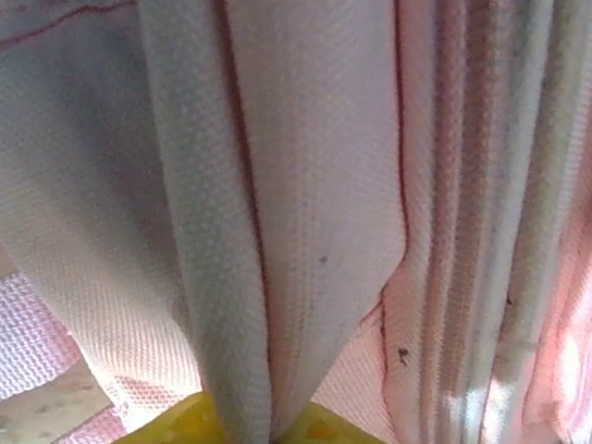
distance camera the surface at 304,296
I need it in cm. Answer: 7 cm
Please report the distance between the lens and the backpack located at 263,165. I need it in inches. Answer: 3 in
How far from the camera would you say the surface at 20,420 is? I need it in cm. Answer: 14 cm
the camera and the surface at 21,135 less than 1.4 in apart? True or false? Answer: False
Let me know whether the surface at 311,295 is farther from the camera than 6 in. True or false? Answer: False
